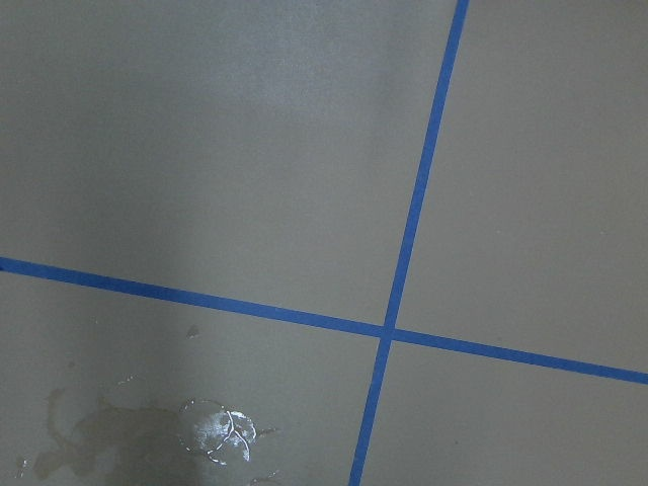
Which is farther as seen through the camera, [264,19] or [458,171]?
[458,171]

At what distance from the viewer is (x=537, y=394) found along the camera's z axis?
417mm

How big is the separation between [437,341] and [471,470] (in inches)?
4.77

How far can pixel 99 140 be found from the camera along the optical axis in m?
0.345

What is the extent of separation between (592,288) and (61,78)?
469mm

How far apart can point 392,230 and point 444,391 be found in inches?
5.80

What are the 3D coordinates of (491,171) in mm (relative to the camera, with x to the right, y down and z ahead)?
(142, -59, 397)

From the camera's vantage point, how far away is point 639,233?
425 millimetres

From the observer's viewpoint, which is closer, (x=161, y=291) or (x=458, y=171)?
(x=161, y=291)

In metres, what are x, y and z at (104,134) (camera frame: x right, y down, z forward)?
(-0.162, -0.079, 0.345)

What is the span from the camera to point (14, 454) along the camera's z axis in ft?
1.137

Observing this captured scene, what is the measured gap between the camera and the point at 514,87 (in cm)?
39.6

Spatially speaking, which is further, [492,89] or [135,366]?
[492,89]

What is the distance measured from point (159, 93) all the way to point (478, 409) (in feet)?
1.213

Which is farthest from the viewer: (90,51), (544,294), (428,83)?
(544,294)

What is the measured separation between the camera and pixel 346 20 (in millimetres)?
370

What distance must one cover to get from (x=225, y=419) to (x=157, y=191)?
18.6 cm

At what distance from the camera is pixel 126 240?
0.352m

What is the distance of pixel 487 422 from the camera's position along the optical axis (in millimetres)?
411

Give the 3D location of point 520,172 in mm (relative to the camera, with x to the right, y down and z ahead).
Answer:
(169, -59, 402)

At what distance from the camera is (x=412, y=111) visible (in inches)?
15.07

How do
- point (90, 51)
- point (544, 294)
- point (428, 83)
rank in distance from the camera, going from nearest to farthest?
1. point (90, 51)
2. point (428, 83)
3. point (544, 294)

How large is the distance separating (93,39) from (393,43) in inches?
8.95
